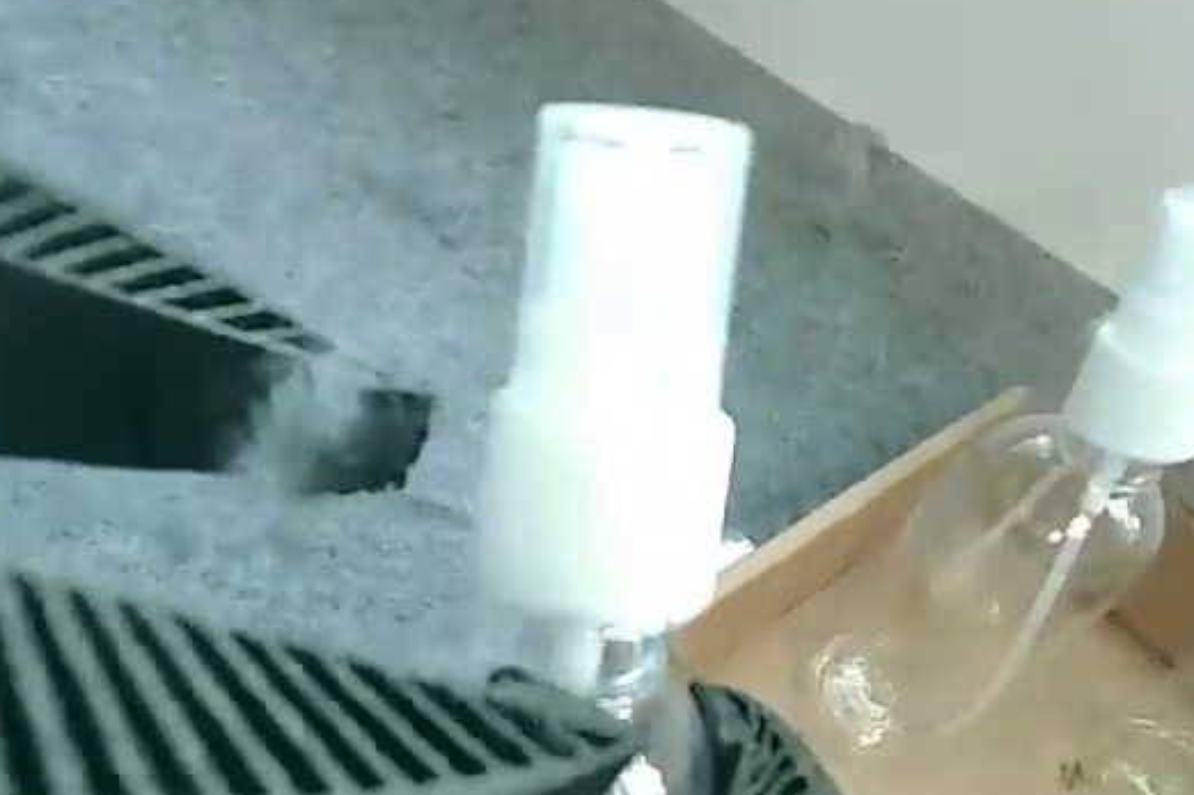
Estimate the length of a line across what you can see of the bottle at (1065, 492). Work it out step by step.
Actual size ~ 3.7 cm
Edges: (993, 430), (1147, 563)
Size in pixels = sqrt((1147 - 993)**2 + (563 - 430)**2) = 203 px
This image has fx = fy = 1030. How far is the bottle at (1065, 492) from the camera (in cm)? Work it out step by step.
Distance = focal length * actual size / size in pixels = 1030 * 3.7 / 203 = 18.8 cm
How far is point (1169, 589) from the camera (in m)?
0.284
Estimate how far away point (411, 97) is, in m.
0.394
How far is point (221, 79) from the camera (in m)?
0.377
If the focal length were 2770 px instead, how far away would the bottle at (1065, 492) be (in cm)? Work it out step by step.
Distance = focal length * actual size / size in pixels = 2770 * 3.7 / 203 = 50.5 cm
